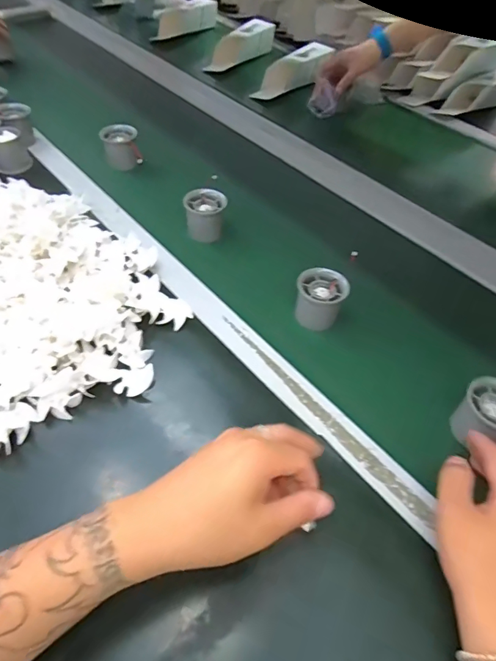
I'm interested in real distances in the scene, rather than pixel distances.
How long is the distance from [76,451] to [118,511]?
0.607 ft

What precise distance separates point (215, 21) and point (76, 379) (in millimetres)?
1167

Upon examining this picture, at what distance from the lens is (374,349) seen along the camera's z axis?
1.919ft

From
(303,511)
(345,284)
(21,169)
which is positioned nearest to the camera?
(303,511)

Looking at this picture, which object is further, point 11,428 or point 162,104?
point 162,104

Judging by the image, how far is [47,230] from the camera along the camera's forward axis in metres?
0.505

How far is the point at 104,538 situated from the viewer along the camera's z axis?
0.255 meters

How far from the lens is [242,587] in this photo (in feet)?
1.099

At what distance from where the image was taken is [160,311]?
1.613 ft

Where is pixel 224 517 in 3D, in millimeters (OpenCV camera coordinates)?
(-15, 117, 266)

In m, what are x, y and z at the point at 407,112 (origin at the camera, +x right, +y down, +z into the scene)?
(0.339, -0.464, 0.906)

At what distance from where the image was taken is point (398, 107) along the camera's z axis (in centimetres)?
90.3

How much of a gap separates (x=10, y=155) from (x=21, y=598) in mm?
661

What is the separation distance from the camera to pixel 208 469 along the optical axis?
0.913 feet

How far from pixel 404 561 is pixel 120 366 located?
1.069ft

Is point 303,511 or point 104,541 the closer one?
point 104,541

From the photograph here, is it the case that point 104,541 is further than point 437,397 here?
No

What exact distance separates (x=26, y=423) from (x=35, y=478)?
5.4cm

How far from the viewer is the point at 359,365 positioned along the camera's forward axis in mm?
592

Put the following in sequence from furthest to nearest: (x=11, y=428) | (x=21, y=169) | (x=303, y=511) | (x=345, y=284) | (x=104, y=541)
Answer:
(x=21, y=169), (x=345, y=284), (x=11, y=428), (x=303, y=511), (x=104, y=541)

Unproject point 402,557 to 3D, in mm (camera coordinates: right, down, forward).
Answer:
(133, 194, 364)

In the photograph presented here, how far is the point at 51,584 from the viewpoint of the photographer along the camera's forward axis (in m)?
0.244

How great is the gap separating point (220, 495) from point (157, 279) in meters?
0.327
